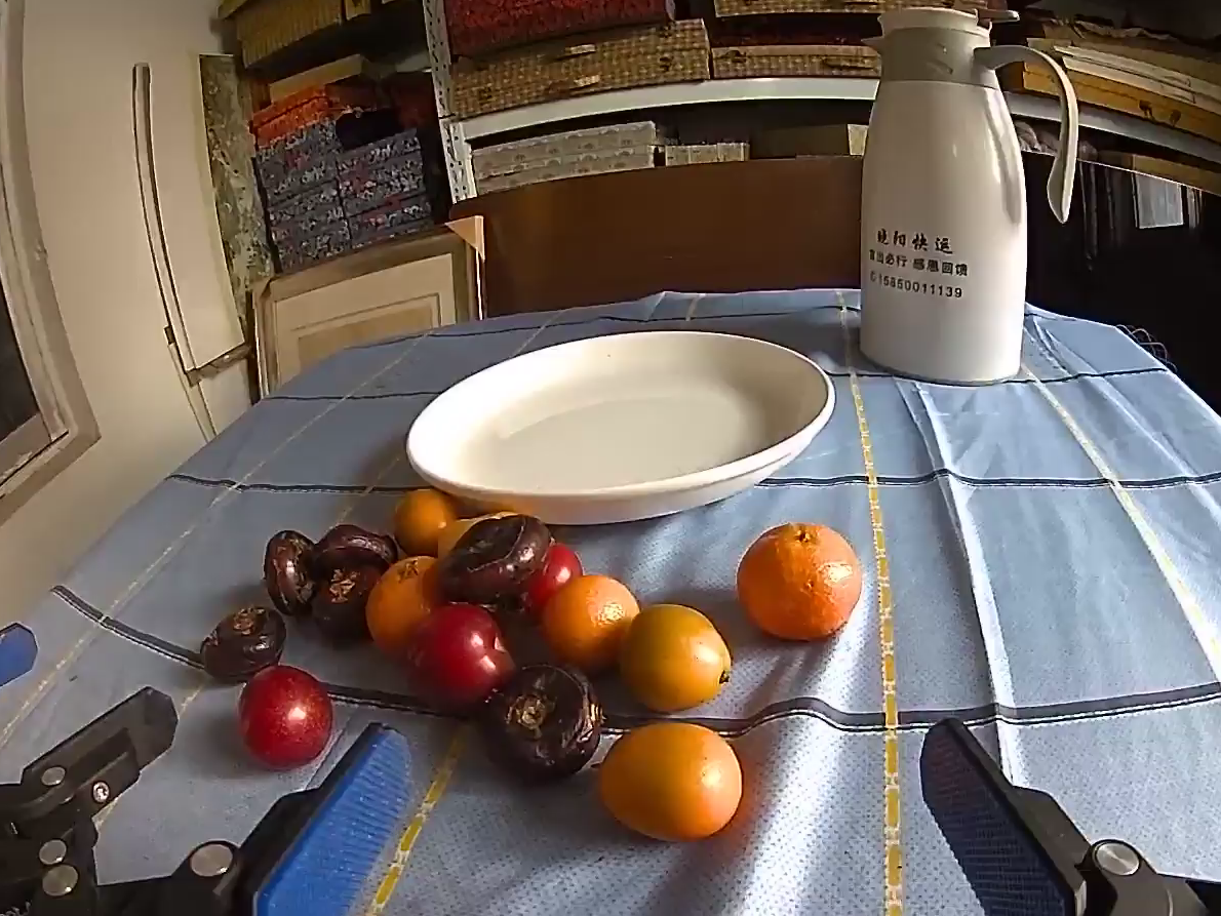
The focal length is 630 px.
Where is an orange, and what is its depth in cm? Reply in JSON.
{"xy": [672, 782], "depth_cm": 16.4}
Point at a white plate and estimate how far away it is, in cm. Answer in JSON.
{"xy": [603, 430], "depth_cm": 40.4}
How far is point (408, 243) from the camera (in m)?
1.176
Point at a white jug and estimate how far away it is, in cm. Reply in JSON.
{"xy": [946, 231], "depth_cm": 37.8}
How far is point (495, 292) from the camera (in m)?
1.236
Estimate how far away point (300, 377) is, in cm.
63.8
